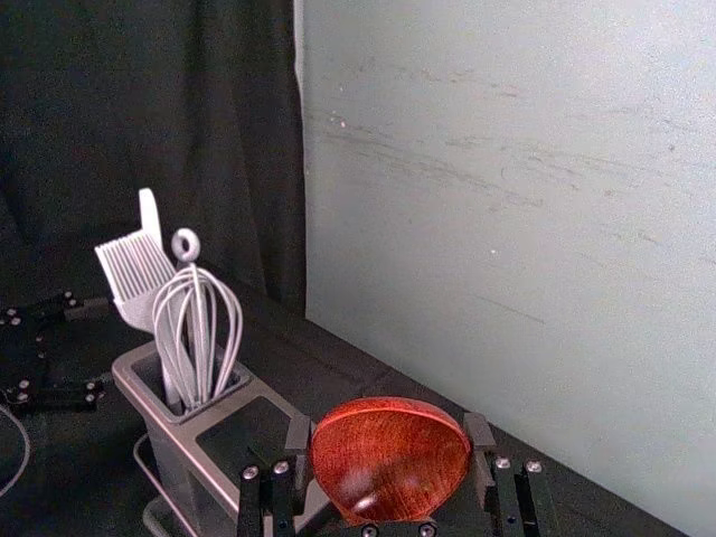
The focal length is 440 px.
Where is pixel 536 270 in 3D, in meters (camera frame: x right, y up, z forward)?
(0.279, -0.001, 0.685)

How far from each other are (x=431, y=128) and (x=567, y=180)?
22.3 centimetres

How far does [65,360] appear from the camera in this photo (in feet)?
1.645

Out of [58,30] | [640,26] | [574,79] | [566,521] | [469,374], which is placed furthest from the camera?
[469,374]

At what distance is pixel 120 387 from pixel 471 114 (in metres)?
0.587

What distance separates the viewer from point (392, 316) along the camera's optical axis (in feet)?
2.999

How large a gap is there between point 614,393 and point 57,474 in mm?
725

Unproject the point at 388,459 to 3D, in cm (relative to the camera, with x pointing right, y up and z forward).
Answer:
(1.2, -7.1, 16.4)

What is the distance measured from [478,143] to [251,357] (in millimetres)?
452

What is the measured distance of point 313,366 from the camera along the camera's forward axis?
519 mm

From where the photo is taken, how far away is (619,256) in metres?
0.604

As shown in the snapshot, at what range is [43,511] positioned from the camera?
341 millimetres

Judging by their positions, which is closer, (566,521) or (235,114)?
(566,521)

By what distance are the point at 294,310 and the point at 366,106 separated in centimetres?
50.1

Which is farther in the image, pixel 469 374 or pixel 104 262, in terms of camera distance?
pixel 469 374

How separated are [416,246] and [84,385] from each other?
586 mm

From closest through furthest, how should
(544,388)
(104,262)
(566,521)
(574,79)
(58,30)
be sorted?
(104,262), (566,521), (574,79), (58,30), (544,388)

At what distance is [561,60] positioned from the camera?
56.1 centimetres

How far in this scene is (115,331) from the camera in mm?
545

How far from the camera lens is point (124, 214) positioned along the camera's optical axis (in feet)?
2.601

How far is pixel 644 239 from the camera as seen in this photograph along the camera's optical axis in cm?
57.8

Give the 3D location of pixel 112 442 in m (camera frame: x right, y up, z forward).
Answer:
(-0.226, -0.160, 0.403)
